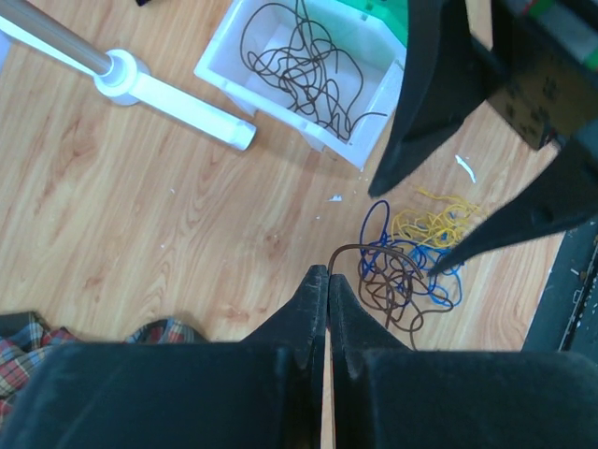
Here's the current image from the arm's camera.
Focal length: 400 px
which is nearer, the surface at x=440, y=253 or the surface at x=524, y=134
Tell me briefly.
Answer:
the surface at x=524, y=134
Camera distance of the surface at x=199, y=264 in centimeters? No need to be exact. Tell me briefly.
Answer:
Somewhere near 46 centimeters.
camera-to-surface at x=321, y=167 minus camera-to-surface at x=359, y=309 in centimeters? No need to be exact. Answer in a sentence.
Answer:
It's 33 centimeters farther away.
